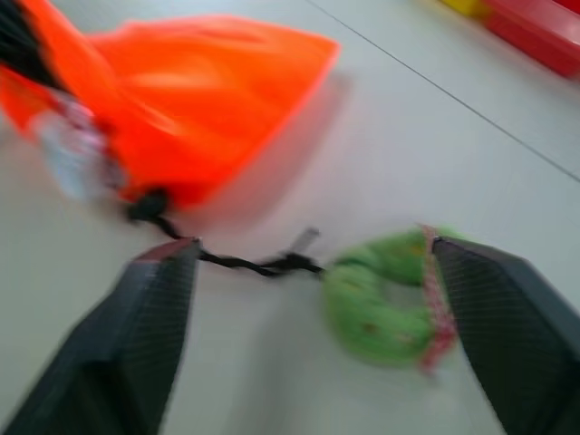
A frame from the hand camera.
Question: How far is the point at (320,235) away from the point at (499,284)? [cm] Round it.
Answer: Roughly 10 cm.

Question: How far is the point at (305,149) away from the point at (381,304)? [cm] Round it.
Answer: Roughly 10 cm.

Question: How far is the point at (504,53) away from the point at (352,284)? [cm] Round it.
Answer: Roughly 31 cm.

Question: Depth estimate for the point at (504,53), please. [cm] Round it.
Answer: Roughly 33 cm.

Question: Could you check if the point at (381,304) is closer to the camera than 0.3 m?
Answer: Yes.

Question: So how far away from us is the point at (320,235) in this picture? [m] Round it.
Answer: Roughly 0.17 m.

